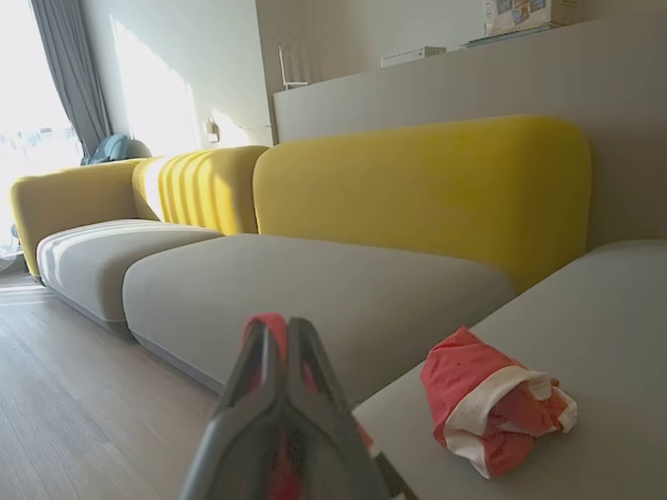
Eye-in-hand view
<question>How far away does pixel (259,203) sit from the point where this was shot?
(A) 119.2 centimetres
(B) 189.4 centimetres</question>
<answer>B</answer>
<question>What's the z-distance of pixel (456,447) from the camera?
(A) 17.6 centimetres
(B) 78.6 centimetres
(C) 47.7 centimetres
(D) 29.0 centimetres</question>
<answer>C</answer>
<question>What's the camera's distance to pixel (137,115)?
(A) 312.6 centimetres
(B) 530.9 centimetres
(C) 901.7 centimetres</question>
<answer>A</answer>
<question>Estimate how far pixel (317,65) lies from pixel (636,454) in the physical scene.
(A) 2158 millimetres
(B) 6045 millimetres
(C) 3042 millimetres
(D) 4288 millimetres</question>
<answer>A</answer>
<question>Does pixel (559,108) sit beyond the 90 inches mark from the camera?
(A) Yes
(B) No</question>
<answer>B</answer>
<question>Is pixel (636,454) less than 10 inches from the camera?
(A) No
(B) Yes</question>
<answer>A</answer>
